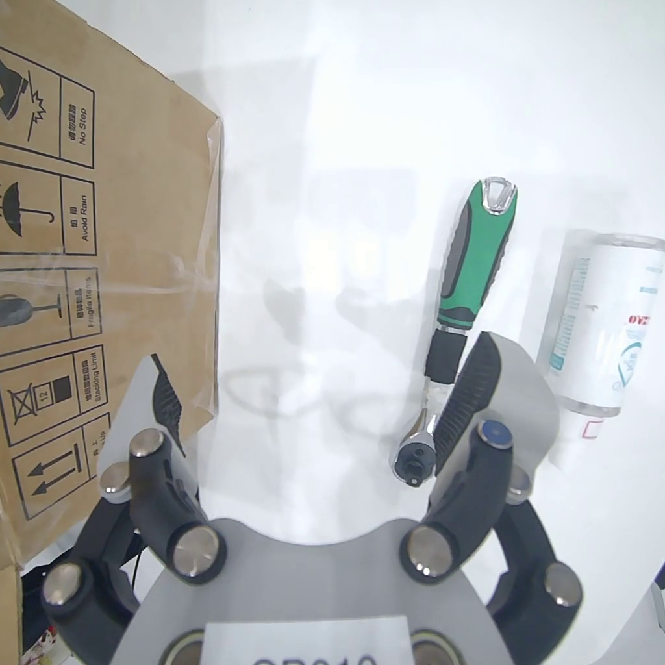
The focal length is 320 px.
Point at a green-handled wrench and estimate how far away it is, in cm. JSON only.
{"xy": [486, 219], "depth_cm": 17.1}
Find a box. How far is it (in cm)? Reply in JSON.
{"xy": [70, 172], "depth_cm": 12.3}
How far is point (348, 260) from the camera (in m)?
0.221
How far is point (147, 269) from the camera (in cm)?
17.6
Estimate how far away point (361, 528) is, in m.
0.263
